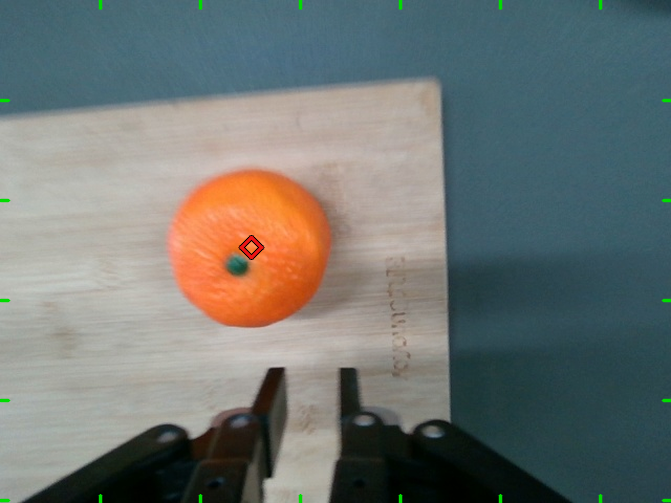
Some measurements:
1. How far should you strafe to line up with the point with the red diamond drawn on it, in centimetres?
left by 2.3
